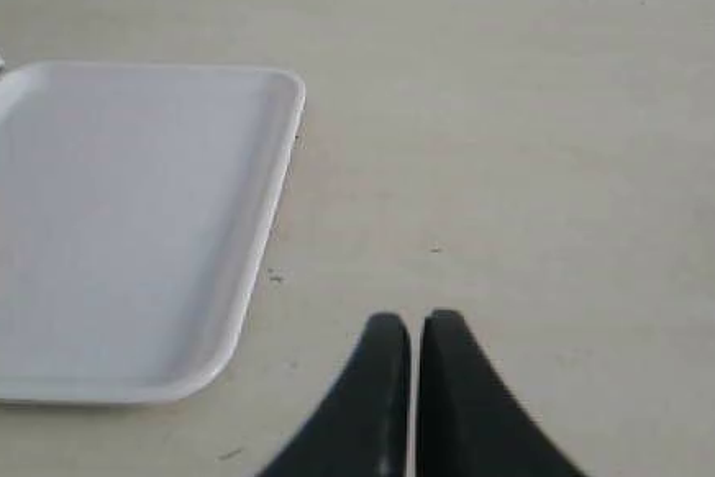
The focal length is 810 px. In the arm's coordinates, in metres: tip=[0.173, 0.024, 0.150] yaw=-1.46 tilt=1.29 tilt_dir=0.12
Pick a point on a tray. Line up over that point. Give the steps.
Tray: pixel (87, 213)
Where the gripper would land: below the image
Offset right in the image ≈ -0.166 m
Offset up in the image ≈ 0.231 m
Image right, in the arm's axes = (cos(yaw), sin(yaw)) = (cos(-1.46), sin(-1.46)) = (0.111, -0.994)
Image up, in the arm's axes = (-sin(yaw), cos(yaw)) = (0.994, 0.111)
Move = offset right × image right + offset up × image up = -0.166 × (0.111, -0.994) + 0.231 × (0.994, 0.111) = (0.211, 0.191) m
Goal = tip + move = (0.173, 0.024) + (0.211, 0.191) = (0.384, 0.215) m
Length of the move = √(0.211² + 0.191²) = 0.285 m
Lined up to begin with (within 0.02 m)? 0.285 ≥ 0.02, so no
